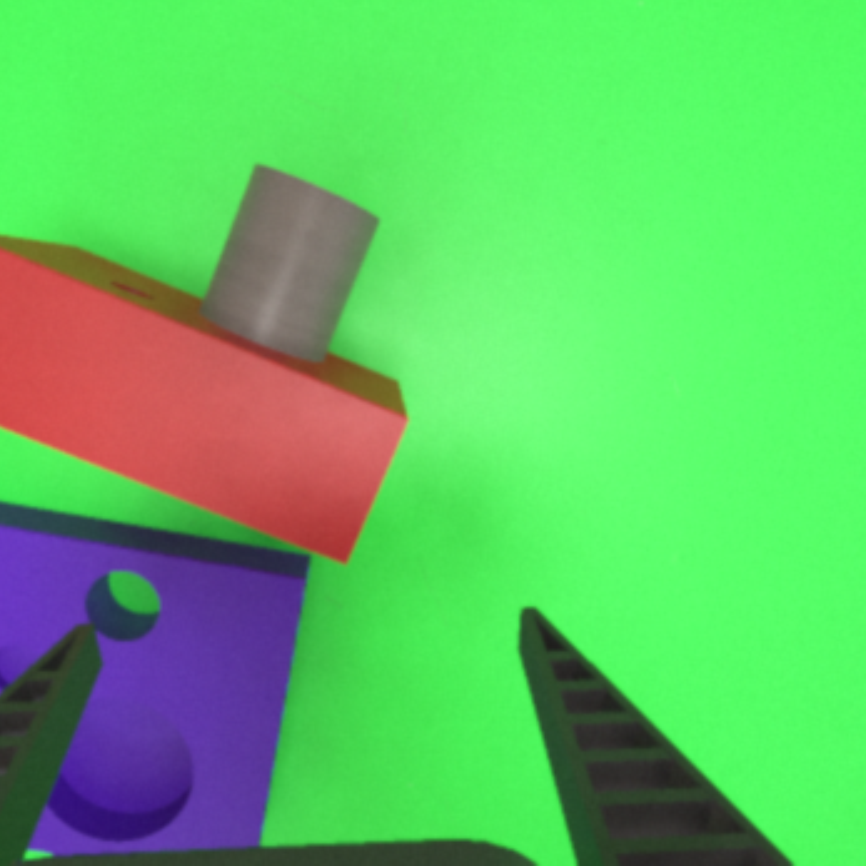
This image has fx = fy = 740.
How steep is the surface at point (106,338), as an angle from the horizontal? 0 deg.
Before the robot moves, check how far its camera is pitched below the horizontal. 78 deg.
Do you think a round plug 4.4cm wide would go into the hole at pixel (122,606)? No.
